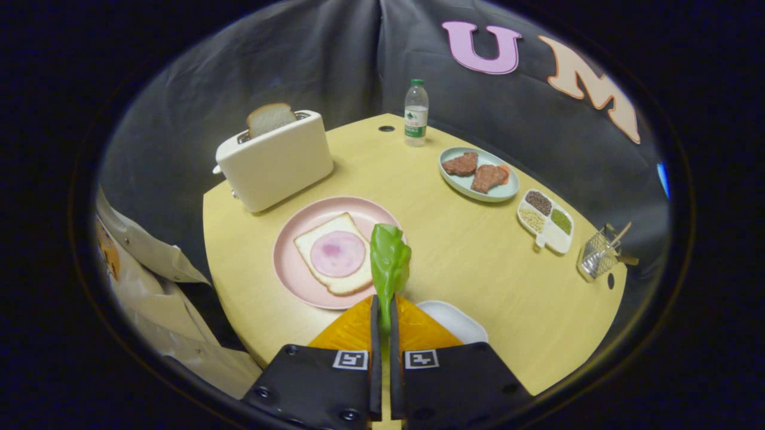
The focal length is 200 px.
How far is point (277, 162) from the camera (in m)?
0.306
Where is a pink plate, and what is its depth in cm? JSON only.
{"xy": [287, 263], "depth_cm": 27.6}
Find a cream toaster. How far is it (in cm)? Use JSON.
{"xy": [276, 162], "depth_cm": 30.5}
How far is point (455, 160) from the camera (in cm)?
45.1
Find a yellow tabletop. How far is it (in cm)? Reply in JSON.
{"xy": [466, 263], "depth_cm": 30.7}
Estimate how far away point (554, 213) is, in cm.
34.0
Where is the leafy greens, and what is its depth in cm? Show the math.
Position in the image: (388, 263)
Endpoints: (372, 279), (407, 279)
Size in pixels = 407 - 372 = 35 px
Actual size ≈ 2.8 cm
Distance = focal length · actual size / size in pixels = 200 · 2.8 / 35 = 16.0 cm
